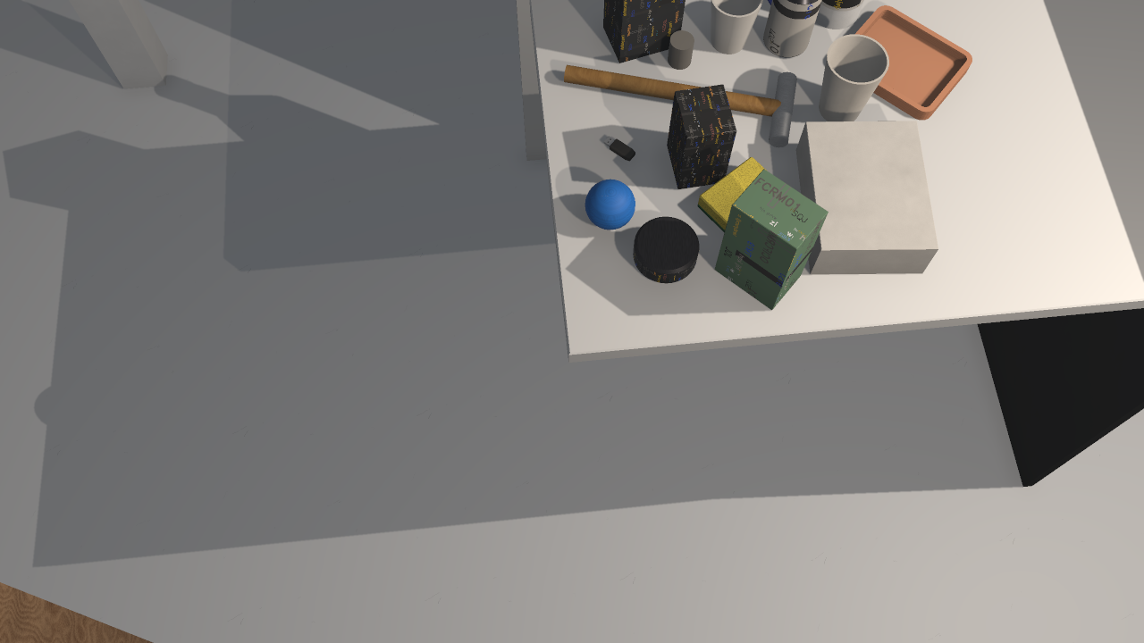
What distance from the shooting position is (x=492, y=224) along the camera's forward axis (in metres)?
2.53

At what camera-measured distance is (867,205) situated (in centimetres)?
138.8

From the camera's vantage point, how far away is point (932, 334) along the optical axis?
2419 mm

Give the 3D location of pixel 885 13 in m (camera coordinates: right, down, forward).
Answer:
(0.460, -0.452, 1.588)

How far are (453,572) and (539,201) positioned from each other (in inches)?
34.97

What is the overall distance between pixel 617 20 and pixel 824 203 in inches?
15.40

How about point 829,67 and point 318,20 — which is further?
point 318,20

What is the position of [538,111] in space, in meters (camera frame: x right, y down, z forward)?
(-0.075, -0.472, 2.424)

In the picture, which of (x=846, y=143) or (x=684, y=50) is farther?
(x=684, y=50)

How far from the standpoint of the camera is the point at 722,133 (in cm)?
136.8

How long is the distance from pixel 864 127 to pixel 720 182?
20.3cm

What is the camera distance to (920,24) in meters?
1.57

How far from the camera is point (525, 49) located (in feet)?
7.29

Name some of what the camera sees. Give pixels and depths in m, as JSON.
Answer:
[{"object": "can", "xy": [666, 249], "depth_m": 1.400}, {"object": "box", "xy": [769, 238], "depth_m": 1.273}]

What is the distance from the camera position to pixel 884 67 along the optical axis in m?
1.44

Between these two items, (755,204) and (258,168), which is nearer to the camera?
(755,204)

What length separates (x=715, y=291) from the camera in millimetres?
1414

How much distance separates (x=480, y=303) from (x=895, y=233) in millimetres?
1244
